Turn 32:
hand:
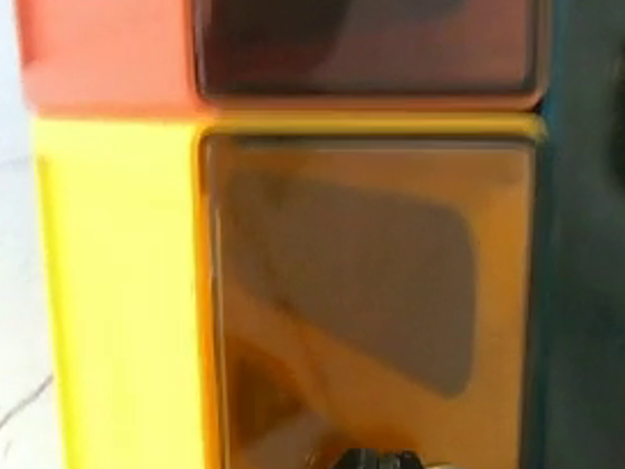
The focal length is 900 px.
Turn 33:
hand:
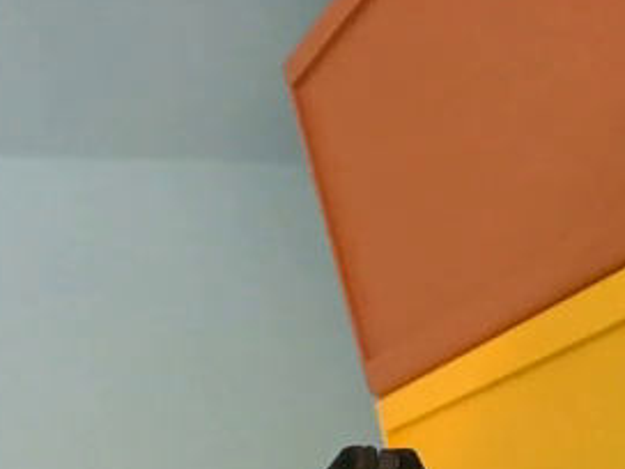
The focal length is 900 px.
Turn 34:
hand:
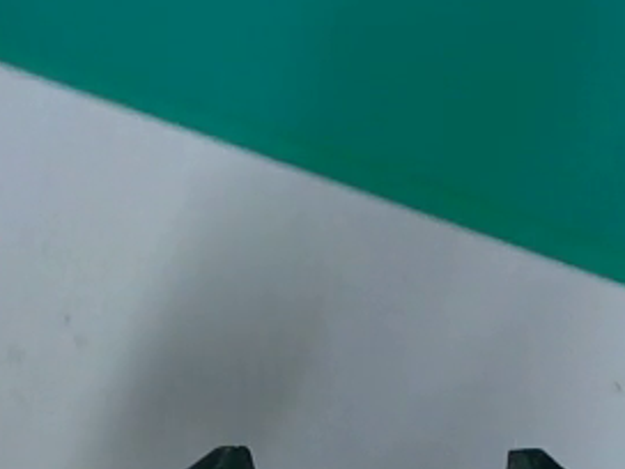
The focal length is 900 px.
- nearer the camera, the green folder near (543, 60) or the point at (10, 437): green folder near (543, 60)
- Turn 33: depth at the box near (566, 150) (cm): 28
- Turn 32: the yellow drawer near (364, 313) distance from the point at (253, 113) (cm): 4
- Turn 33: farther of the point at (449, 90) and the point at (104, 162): point at (104, 162)
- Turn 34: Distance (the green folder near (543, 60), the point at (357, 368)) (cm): 9
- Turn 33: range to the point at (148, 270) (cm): 62
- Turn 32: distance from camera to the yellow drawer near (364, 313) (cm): 16
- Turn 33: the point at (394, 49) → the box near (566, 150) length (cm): 10
